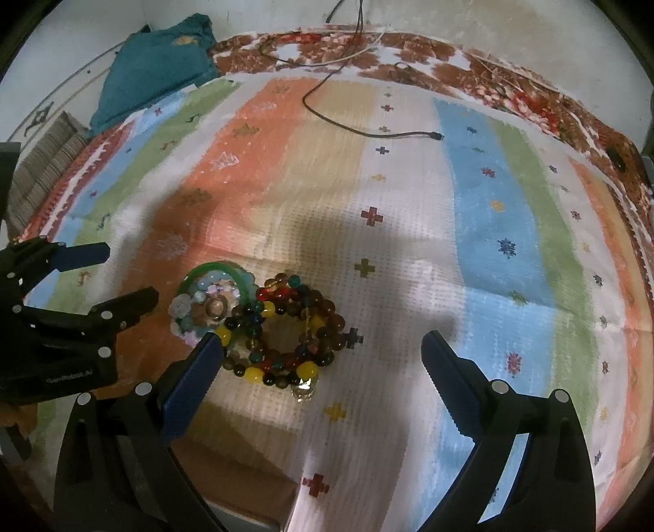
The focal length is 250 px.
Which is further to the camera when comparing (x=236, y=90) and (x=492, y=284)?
(x=236, y=90)

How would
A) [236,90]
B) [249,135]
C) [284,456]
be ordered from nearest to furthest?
[284,456], [249,135], [236,90]

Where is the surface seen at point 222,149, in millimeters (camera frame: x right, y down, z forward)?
(-138, -157, 287)

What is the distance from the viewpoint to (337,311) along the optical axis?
186 millimetres

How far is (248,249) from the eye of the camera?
21.5 centimetres

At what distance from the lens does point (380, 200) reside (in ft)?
0.76

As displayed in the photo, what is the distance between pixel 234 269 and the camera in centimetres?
19.8

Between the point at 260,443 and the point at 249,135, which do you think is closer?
the point at 260,443

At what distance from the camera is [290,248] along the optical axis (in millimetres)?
212

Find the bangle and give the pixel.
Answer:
(213, 303)

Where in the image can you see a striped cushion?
[44, 163]

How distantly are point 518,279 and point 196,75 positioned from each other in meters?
0.75

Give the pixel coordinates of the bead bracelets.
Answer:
(285, 335)

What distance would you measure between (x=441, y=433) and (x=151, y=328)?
9.69 inches

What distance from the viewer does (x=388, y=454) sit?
13.1 cm

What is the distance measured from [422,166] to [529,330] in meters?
0.21

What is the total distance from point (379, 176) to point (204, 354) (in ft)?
0.77

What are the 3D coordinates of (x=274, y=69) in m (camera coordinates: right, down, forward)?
(-0.119, -0.453, 0.435)

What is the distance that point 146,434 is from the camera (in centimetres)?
4.4

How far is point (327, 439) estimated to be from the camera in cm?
14.2
